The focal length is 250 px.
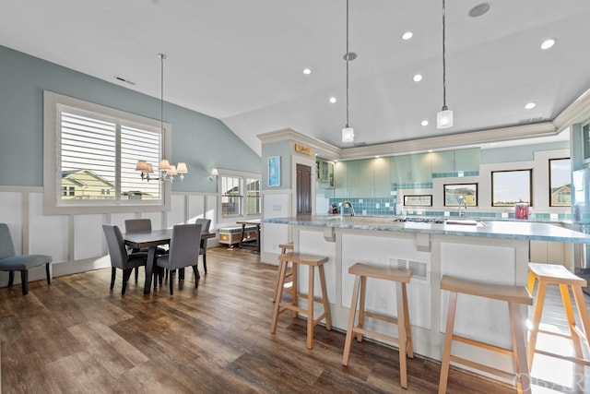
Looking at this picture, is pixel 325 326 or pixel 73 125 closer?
pixel 325 326

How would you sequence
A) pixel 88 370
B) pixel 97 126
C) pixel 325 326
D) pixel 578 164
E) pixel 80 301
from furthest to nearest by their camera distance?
pixel 97 126
pixel 578 164
pixel 80 301
pixel 325 326
pixel 88 370

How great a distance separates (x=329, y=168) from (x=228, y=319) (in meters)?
4.45

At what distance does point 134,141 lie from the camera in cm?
495

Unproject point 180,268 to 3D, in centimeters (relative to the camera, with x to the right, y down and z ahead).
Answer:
(-164, 103, 353)

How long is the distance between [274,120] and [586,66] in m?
4.99

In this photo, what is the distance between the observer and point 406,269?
1.98 meters

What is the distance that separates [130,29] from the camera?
10.1ft

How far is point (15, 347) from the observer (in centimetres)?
204

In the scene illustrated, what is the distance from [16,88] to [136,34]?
216 cm

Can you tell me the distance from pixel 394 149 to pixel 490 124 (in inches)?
67.3

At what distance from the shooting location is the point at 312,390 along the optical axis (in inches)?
61.9

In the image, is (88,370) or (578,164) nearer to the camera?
(88,370)

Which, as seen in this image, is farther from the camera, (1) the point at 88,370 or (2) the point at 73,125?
(2) the point at 73,125

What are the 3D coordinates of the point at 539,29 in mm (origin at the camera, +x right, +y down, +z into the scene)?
(2755, -1889, 2783)

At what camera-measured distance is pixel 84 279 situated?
3852 millimetres

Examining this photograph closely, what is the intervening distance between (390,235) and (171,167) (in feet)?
11.8

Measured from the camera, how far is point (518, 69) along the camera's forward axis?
3.31 meters

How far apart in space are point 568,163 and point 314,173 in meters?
4.57

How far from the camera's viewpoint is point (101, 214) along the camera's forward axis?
4.46m

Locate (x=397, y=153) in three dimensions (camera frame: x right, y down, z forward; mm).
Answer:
(2299, -969, 5531)

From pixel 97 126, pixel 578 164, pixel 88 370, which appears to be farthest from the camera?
pixel 97 126

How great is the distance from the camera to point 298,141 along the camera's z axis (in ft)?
15.7
